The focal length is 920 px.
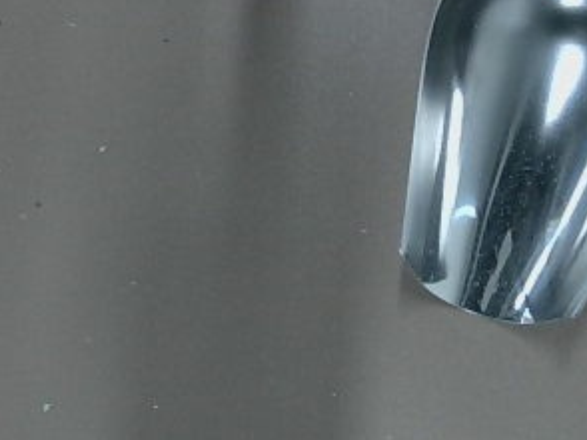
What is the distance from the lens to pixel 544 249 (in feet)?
1.077

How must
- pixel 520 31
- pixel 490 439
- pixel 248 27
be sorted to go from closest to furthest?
pixel 520 31 < pixel 490 439 < pixel 248 27

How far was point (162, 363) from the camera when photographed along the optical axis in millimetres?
369

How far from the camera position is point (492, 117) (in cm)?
32.8

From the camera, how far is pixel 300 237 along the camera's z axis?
14.35 inches

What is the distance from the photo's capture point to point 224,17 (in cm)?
37.5

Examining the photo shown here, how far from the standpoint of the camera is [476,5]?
1.055 ft

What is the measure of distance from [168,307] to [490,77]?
15.3 cm

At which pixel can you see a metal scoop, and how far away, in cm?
[552,155], 32.6 cm

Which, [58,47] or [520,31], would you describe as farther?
[58,47]

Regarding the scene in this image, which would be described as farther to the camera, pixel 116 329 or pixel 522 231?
pixel 116 329

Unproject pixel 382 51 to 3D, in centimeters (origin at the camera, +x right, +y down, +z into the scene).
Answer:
(3.5, -6.7, 36.4)

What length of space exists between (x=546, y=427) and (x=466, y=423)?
30 mm

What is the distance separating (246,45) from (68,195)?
0.093m

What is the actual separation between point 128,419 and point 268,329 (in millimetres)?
65

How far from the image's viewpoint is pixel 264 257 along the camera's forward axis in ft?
1.201

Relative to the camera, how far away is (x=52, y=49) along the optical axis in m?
0.384

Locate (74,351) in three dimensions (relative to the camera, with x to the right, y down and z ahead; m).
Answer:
(-0.085, 0.051, 0.375)
